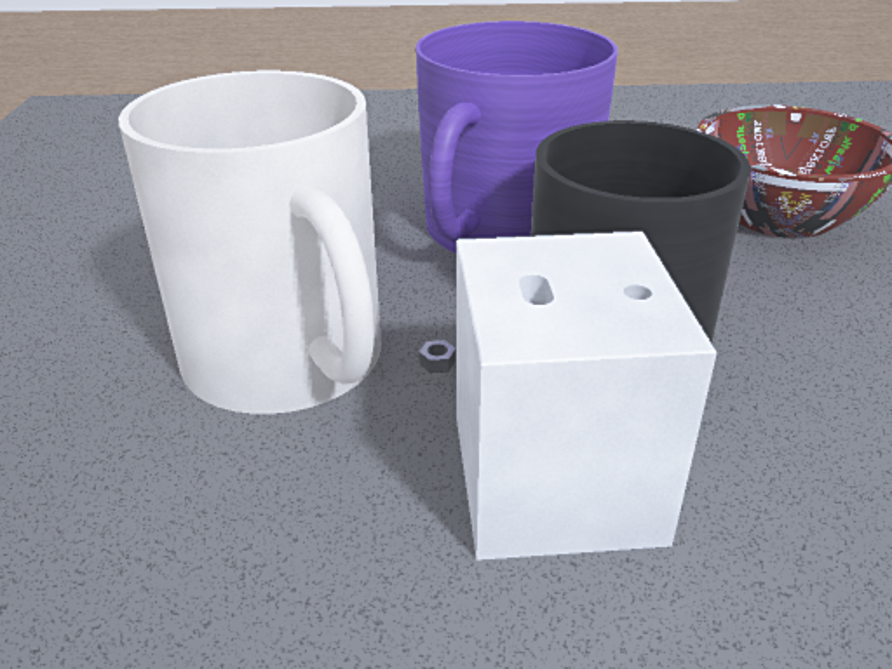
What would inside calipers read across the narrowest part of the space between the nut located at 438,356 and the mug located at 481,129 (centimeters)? 5.6
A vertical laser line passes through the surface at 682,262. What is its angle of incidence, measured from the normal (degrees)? 90
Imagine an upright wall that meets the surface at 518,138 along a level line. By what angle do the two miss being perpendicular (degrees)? 88
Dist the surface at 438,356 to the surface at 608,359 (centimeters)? 12.2
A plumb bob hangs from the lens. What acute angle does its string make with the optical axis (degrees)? 55
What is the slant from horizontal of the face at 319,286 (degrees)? 90
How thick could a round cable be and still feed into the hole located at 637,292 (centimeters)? 0.8
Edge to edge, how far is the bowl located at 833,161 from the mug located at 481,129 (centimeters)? 5.1
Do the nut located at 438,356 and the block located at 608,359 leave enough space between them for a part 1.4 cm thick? yes
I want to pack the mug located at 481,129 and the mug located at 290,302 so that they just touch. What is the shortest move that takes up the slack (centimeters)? 3.6
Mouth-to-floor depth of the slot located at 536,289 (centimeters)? 0.9
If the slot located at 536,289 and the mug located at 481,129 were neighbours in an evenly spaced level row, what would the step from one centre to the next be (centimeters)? 18.9
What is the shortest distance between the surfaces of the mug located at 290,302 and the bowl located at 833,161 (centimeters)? 18.5
